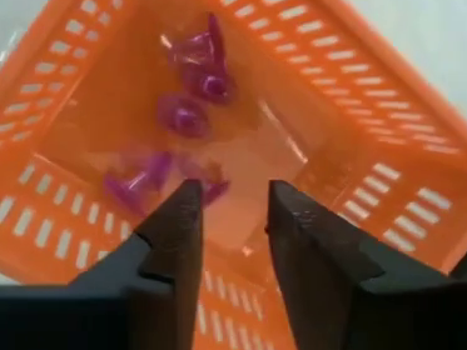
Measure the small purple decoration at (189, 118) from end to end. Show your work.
Real size: about 2.3 cm
Opposite edges: (157, 103), (209, 128)
Apparent size = sqrt((209 - 157)^2 + (128 - 103)^2) = 58 px
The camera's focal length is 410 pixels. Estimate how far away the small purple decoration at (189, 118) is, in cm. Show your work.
Distance = focal length * real size / apparent size = 410 * 2.3 / 58 = 16.3 cm
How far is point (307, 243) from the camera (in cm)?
7.8
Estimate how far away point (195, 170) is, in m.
0.169
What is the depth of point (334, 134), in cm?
18.0
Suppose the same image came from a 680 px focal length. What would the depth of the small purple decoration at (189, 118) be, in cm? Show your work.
Distance = focal length * real size / apparent size = 680 * 2.3 / 58 = 27.0 cm
